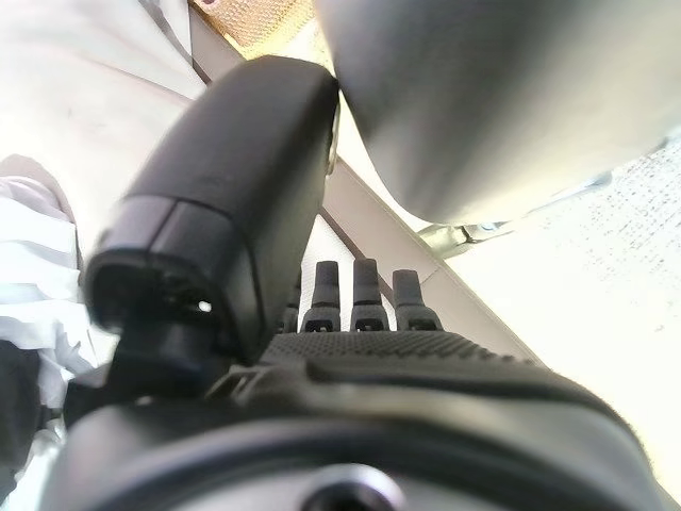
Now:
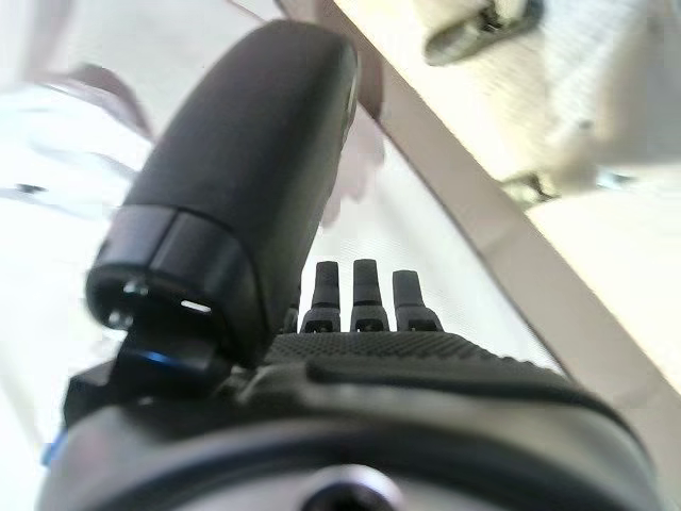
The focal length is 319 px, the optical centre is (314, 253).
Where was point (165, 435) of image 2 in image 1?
on the gripper
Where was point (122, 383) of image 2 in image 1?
on the gripper
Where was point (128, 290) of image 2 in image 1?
on the gripper
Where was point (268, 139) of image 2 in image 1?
on the gripper
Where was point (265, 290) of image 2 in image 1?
on the gripper
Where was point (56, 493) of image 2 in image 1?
on the gripper
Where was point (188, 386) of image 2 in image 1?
on the gripper
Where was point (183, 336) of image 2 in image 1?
on the gripper
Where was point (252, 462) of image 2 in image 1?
on the gripper
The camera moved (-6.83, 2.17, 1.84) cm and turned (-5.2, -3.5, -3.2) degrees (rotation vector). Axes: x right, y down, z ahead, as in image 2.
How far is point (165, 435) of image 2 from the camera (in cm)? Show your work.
Match in image 1: it moves with the camera, so can't triangulate
Depth by eye ≈ 4.9 cm
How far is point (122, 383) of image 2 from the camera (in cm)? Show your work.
Match in image 1: it moves with the camera, so can't triangulate
Depth by eye ≈ 5.3 cm
